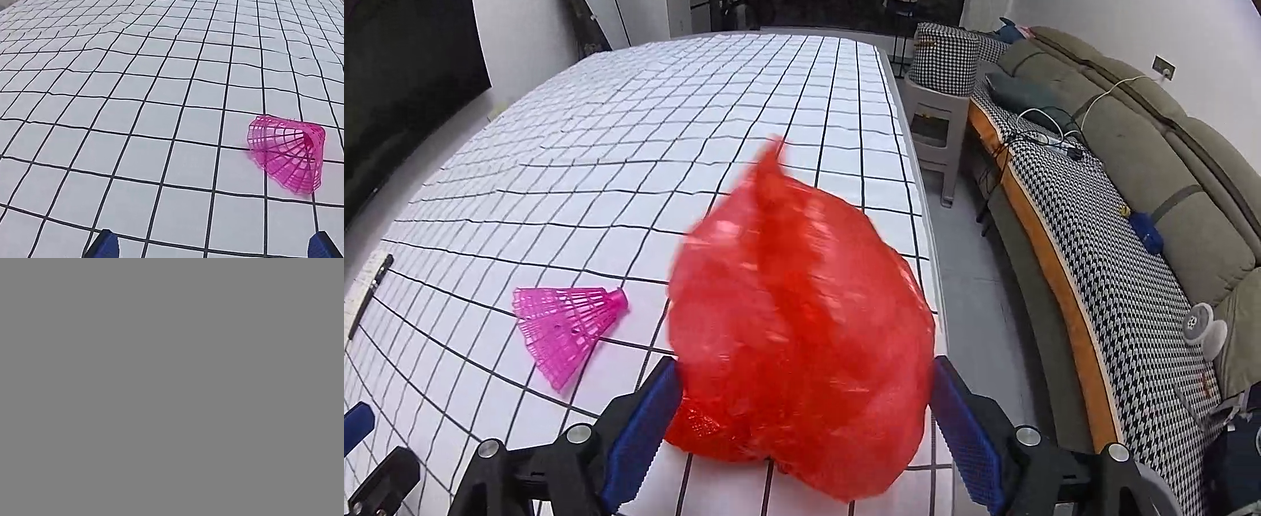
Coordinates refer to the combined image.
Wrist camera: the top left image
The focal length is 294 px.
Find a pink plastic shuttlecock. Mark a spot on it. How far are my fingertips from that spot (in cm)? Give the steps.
Where the fingertips would meet: pixel (213, 234), depth ≈ 13.1 cm
Pink plastic shuttlecock: pixel (288, 155), depth ≈ 24.4 cm
Forward = object depth − fingertip depth = 24.4 − 13.1 = 11.3 cm
Right of the fingertips ≈ 6.3 cm
Down from the fingertips ≈ -3.7 cm
Total distance = √(forward² + right² + down²) = √(11.3² + 6.3² + (-3.7)²) = 13.5 cm
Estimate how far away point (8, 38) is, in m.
0.377
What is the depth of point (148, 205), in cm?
20.1
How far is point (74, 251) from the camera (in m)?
0.170
